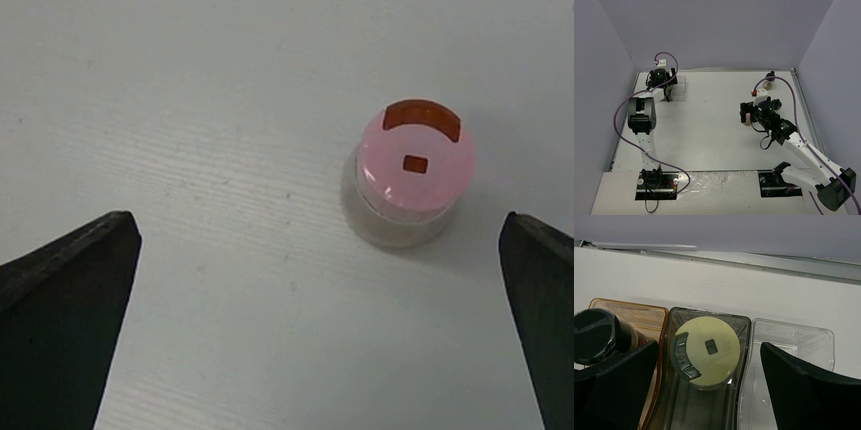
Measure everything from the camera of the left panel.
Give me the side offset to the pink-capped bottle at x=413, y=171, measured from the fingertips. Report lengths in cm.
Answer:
right: 3.8
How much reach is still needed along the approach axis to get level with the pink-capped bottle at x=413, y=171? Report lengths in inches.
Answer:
2.6
